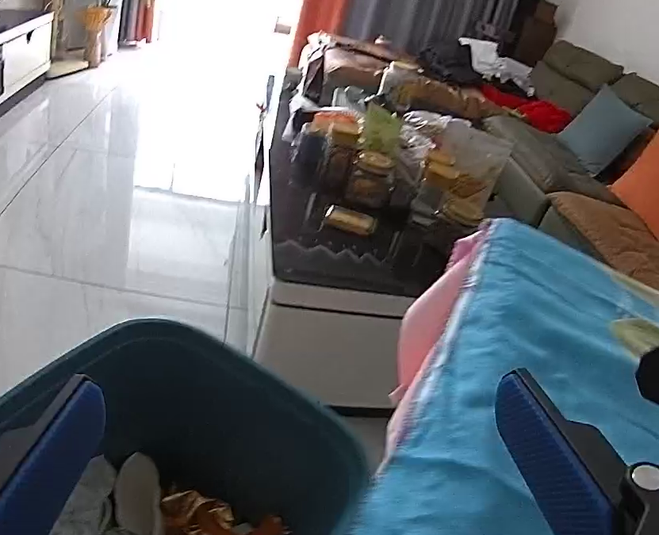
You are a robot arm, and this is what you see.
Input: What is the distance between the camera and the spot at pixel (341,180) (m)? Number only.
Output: 1.143
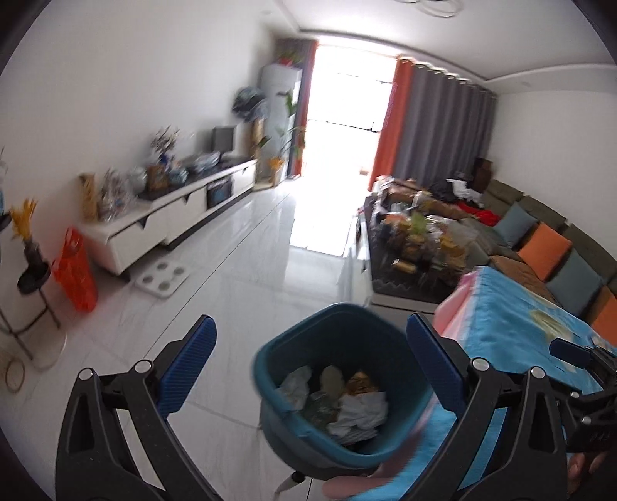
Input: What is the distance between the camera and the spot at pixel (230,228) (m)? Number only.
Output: 2.029
